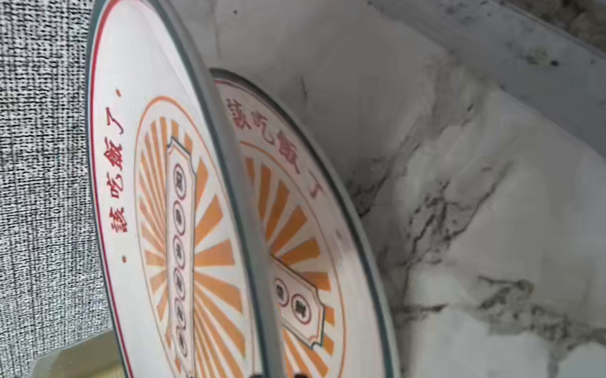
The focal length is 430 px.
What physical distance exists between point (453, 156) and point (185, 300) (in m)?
0.105

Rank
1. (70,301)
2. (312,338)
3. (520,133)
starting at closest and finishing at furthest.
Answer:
(520,133) < (312,338) < (70,301)

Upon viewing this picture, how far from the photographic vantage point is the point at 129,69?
14.3 cm

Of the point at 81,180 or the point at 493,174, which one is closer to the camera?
the point at 493,174

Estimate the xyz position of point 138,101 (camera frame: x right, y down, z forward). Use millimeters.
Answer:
(-59, -29, 148)

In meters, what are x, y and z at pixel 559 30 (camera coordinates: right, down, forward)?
(0.062, -0.036, 0.104)

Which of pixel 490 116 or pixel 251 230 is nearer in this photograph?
pixel 251 230

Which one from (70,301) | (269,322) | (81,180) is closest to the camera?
(269,322)

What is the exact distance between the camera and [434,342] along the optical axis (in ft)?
0.429

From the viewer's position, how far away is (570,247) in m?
0.097

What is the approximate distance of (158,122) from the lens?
0.142 meters

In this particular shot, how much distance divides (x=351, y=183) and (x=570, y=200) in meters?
0.064

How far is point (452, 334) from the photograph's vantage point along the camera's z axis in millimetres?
125

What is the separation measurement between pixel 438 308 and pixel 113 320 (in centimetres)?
16.1

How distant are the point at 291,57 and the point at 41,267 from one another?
392mm

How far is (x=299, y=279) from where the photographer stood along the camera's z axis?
0.551 feet

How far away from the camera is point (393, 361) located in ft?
0.428

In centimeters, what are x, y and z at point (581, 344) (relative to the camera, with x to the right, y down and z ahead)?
(6.1, 3.2, 10.0)

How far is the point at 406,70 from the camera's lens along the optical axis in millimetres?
119

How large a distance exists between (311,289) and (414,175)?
0.201 ft

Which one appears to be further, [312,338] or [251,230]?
[312,338]

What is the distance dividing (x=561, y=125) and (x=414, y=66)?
0.038m

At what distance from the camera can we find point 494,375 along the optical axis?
118 millimetres
